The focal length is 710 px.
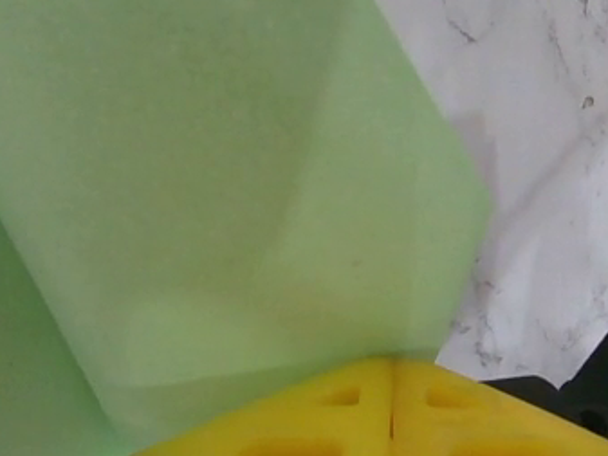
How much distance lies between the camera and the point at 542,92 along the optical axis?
22.1cm

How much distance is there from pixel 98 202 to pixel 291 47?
0.026 m

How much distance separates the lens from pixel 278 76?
0.076m

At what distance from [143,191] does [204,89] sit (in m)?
0.013

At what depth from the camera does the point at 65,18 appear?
0.220ft

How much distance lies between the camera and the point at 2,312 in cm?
8.9

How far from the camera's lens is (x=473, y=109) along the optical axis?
182 millimetres

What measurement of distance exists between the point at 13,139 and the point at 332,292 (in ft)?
0.130

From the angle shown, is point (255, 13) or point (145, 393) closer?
point (255, 13)

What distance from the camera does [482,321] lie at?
8.77 inches

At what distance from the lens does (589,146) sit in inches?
11.03

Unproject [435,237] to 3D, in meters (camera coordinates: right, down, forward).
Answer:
(0.018, 0.001, 0.095)

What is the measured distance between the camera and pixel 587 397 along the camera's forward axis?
0.149m

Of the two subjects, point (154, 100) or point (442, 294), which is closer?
point (154, 100)

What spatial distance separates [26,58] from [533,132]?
18.4 centimetres

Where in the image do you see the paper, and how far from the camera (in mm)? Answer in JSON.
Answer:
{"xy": [138, 74], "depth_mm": 70}

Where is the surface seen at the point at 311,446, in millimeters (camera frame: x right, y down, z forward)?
(1, 22, 72)

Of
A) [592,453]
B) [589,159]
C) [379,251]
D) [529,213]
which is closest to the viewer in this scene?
[592,453]
